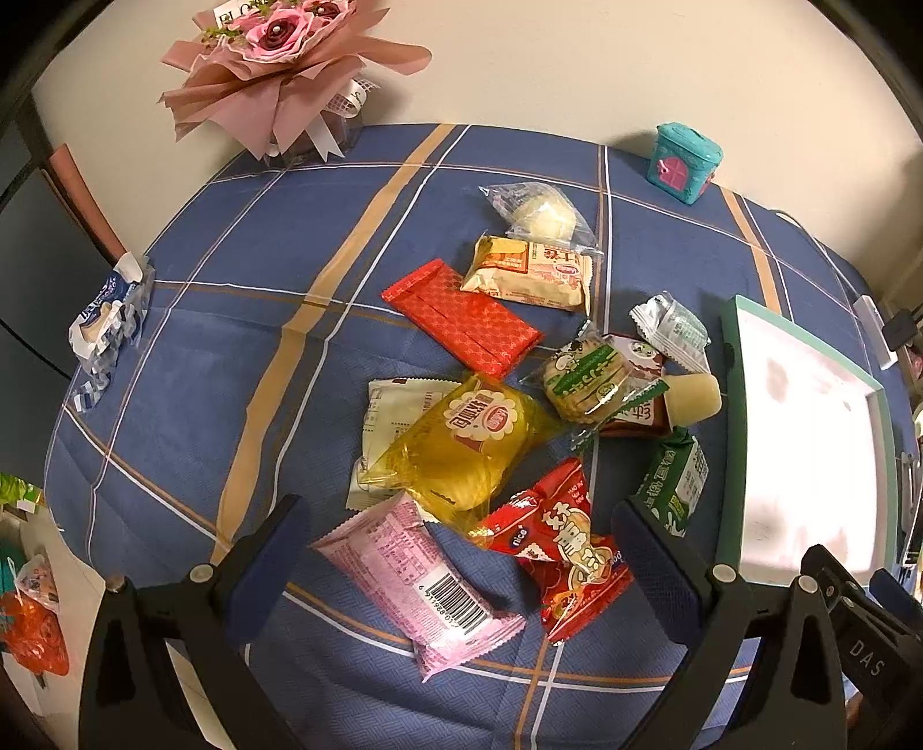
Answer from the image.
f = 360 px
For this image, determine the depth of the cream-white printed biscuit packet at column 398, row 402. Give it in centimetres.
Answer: About 21.4 centimetres.
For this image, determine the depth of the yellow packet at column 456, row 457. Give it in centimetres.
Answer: About 16.6 centimetres.
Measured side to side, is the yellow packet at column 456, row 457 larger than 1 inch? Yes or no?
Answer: Yes.
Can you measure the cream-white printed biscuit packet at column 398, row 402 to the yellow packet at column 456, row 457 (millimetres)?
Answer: About 65 millimetres.
